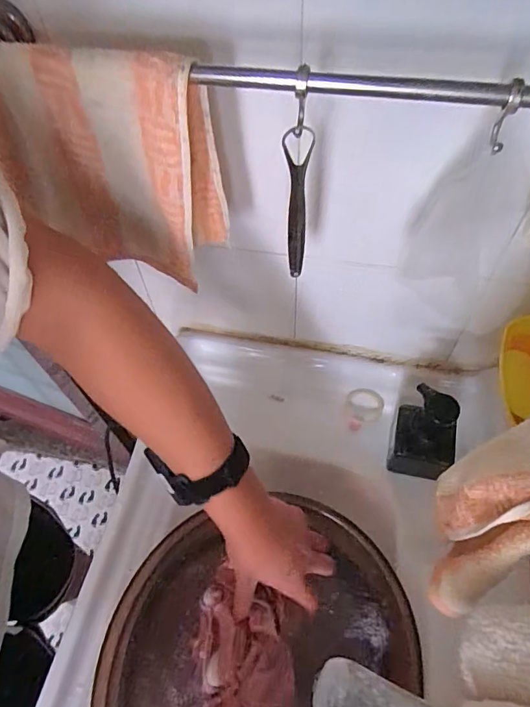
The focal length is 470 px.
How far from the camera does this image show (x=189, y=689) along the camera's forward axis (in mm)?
454

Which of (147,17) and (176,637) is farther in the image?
(176,637)

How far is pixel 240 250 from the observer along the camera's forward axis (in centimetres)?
52.7

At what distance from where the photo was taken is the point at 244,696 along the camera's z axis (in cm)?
45.1

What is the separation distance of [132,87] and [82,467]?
1211 mm

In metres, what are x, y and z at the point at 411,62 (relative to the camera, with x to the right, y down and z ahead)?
(0.101, -0.201, 0.331)

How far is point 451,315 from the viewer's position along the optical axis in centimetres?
53.7

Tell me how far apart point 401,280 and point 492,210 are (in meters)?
0.125

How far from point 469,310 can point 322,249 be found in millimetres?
179

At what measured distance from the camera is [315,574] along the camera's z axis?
19.03 inches

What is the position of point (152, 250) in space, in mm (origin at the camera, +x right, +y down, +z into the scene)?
(-103, -94, 429)

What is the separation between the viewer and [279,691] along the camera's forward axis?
0.453 meters

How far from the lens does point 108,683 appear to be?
0.434m

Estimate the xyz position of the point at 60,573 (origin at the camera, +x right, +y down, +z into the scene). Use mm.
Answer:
(-321, 345, 713)

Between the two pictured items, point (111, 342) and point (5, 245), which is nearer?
point (5, 245)

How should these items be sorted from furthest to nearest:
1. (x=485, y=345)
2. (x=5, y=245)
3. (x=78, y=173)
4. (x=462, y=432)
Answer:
(x=462, y=432) > (x=485, y=345) > (x=78, y=173) > (x=5, y=245)

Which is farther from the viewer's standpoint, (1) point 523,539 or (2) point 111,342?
(2) point 111,342

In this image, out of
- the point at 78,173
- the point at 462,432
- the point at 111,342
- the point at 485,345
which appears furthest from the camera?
the point at 462,432

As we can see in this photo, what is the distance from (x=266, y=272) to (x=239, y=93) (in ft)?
0.768

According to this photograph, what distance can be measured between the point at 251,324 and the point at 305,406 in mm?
133

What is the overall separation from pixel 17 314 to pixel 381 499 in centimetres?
46.5

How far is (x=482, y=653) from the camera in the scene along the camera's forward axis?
0.891 feet

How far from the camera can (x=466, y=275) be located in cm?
47.7
